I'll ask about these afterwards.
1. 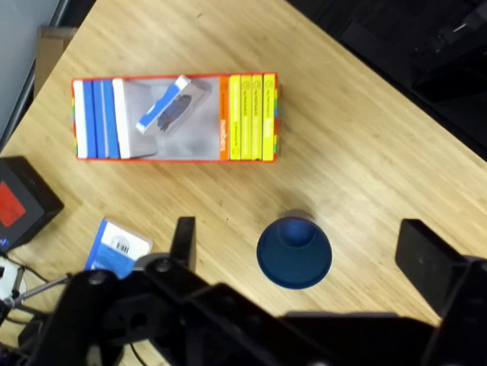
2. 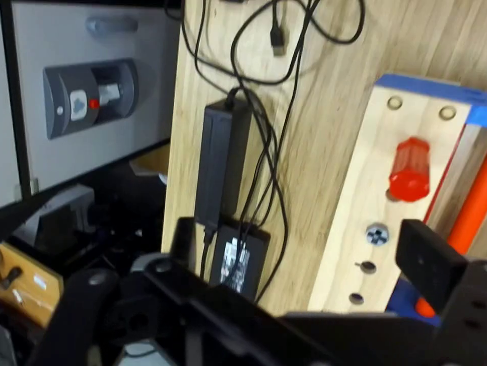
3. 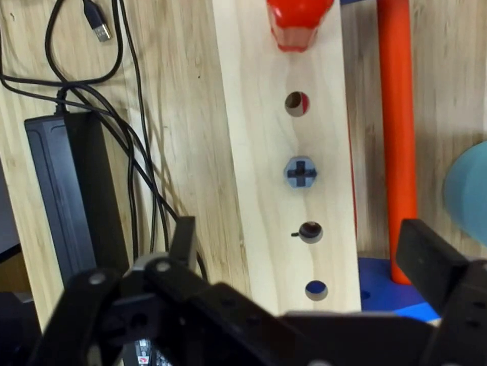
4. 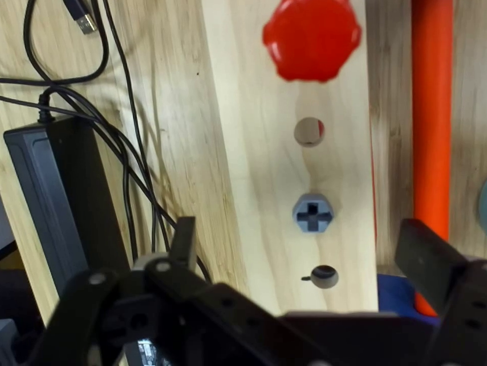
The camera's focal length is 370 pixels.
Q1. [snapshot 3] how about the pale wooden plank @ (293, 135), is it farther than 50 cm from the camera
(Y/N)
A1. N.

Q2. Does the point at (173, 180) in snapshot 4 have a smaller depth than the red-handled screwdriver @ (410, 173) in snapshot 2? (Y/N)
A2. N.

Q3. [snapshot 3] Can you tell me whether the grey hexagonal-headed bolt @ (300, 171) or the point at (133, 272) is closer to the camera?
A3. The point at (133, 272).

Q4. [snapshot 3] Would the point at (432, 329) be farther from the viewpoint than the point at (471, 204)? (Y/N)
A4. N.

